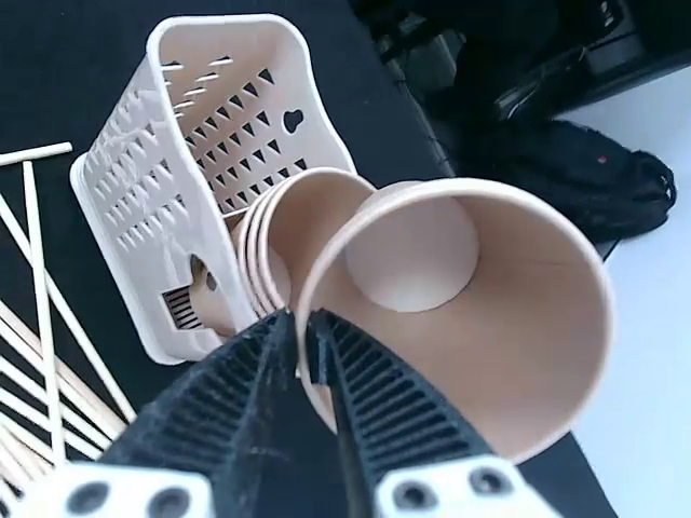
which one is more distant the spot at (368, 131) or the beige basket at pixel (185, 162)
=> spot at (368, 131)
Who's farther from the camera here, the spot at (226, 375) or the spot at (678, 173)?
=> spot at (678, 173)
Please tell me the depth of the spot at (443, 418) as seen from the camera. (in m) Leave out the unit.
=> 0.092
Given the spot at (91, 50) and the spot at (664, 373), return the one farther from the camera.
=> spot at (664, 373)
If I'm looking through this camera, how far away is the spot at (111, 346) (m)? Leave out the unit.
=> 0.305
